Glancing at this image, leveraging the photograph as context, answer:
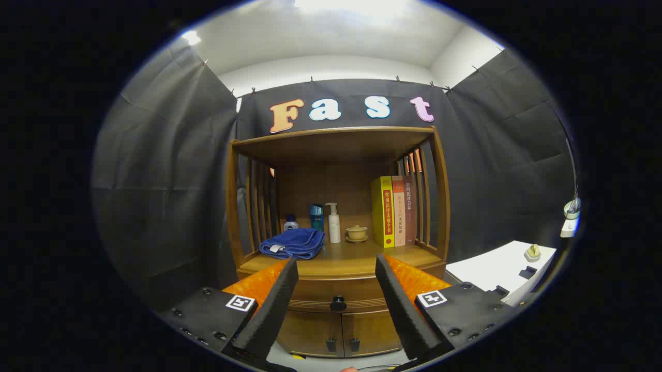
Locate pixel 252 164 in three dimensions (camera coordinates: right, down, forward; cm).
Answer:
(-32.1, -12.6, 58.5)

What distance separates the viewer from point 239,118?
1131 millimetres

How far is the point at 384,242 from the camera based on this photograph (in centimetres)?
56.5

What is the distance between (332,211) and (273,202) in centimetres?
26.8

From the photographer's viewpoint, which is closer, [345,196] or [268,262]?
[268,262]

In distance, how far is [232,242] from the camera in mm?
394

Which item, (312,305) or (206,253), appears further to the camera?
(206,253)

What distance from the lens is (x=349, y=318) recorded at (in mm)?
331

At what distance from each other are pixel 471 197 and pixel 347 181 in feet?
3.45

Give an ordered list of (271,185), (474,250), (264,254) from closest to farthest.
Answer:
(264,254), (271,185), (474,250)

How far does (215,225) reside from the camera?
0.85 metres

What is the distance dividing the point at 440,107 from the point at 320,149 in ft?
4.39

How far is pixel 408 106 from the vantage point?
1.13 metres

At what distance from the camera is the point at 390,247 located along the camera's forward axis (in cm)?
56.3

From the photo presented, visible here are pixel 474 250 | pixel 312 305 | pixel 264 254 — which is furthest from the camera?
pixel 474 250

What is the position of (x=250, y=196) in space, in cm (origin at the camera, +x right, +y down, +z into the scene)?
(-29.8, 1.3, 53.9)

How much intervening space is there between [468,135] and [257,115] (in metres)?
1.80

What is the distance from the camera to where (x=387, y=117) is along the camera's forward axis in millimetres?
1119

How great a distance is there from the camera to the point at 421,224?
53.5cm

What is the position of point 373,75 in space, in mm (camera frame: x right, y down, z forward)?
(363, -1314, 1244)

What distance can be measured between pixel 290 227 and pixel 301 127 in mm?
825

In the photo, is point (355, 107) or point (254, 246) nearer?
point (254, 246)

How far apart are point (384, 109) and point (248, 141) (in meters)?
1.09
